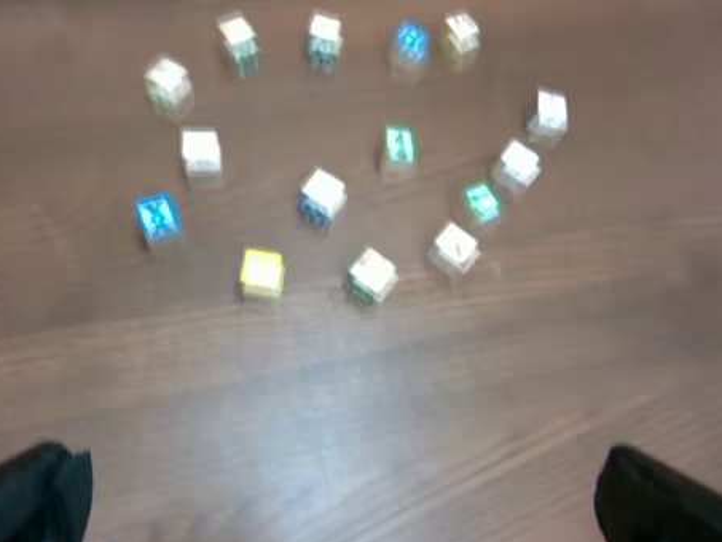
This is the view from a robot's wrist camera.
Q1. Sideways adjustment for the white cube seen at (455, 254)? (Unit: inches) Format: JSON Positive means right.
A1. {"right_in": 4.5}

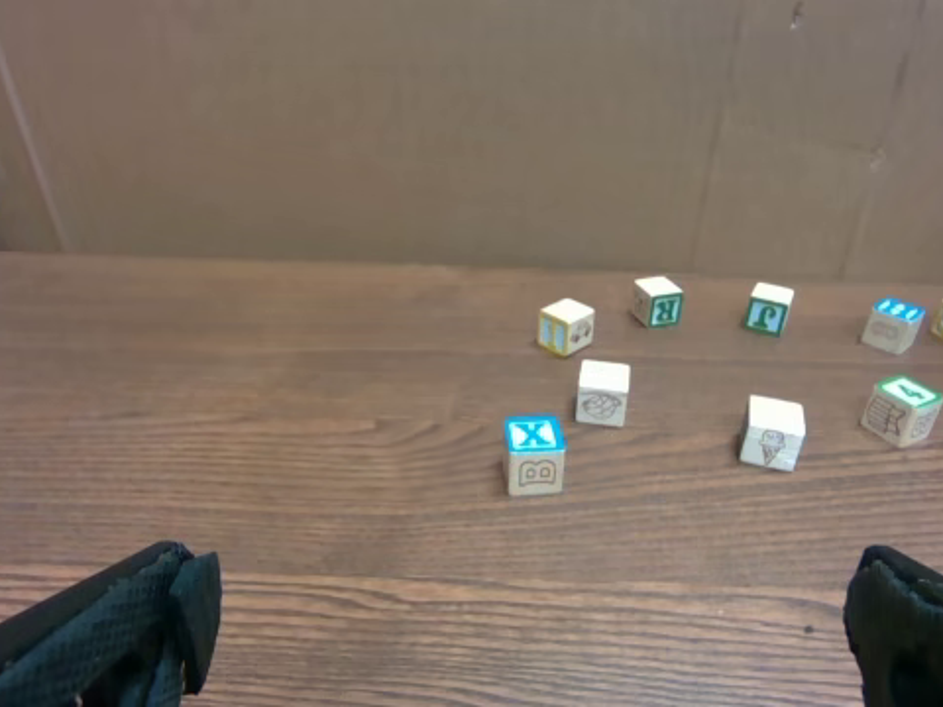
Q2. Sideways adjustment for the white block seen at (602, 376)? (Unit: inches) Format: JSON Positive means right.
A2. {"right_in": 2.2}

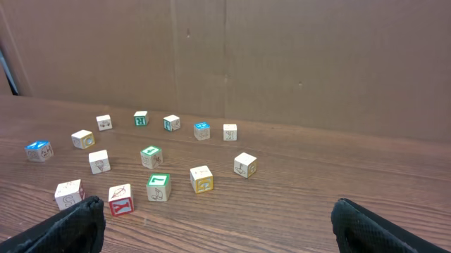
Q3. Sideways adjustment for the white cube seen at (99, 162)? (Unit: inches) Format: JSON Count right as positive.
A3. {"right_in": -8.9}

